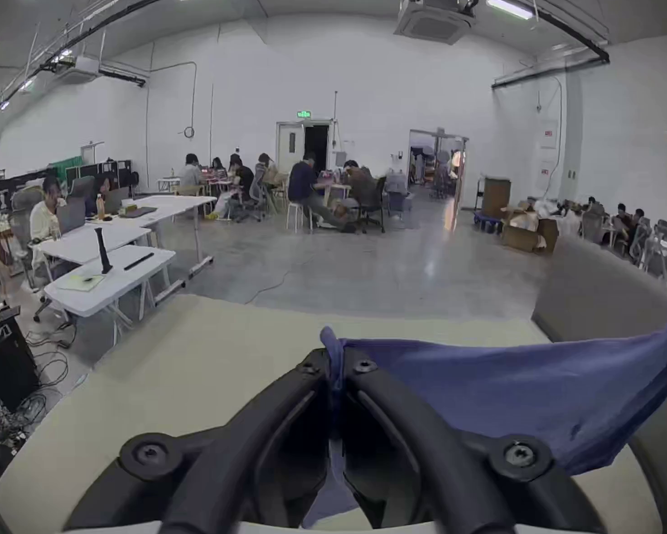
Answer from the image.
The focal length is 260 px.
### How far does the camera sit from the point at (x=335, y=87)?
~540.9 cm

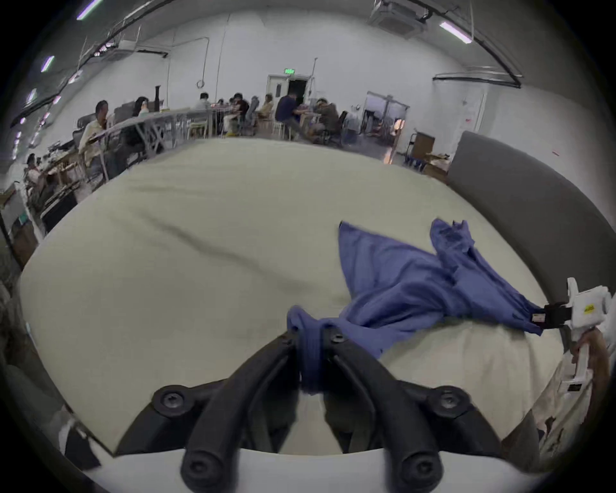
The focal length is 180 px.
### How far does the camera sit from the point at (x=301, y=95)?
~488.8 cm

